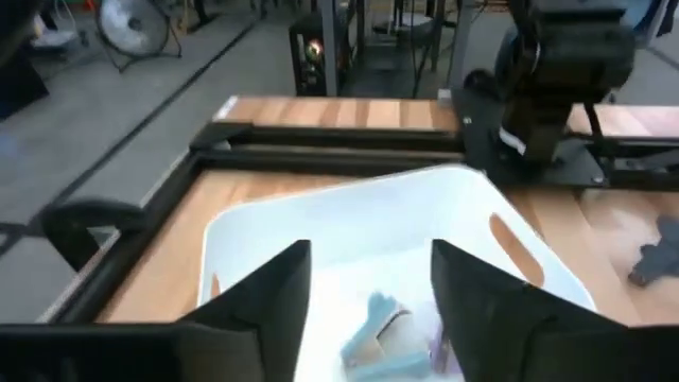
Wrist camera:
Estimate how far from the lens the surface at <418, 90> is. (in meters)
Relative to the camera, the surface at <418, 90> sits at a depth of 2.125 m.
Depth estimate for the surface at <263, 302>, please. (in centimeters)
The camera is separated from the surface at <263, 302> by 6.5 cm.
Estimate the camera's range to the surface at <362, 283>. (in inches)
In camera coordinates, the surface at <362, 283> has a depth of 10.7 in.
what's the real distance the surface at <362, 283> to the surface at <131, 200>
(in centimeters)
Measured point to point, the surface at <362, 283> and the surface at <131, 200> are 177.6 cm apart.
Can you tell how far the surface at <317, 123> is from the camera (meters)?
Measured from the camera, the surface at <317, 123> is 0.476 m away.
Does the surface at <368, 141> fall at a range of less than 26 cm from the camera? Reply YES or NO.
NO
